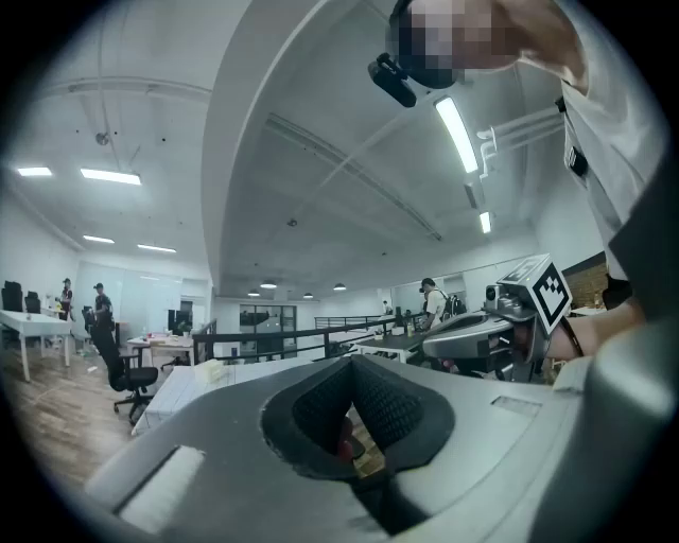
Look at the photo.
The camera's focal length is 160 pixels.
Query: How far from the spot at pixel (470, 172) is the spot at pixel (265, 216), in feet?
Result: About 13.5 ft.
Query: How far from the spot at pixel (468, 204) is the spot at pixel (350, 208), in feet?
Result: About 9.7 ft.
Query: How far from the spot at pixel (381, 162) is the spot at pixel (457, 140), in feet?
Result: About 4.2 ft.
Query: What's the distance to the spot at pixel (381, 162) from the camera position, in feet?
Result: About 7.6 ft.
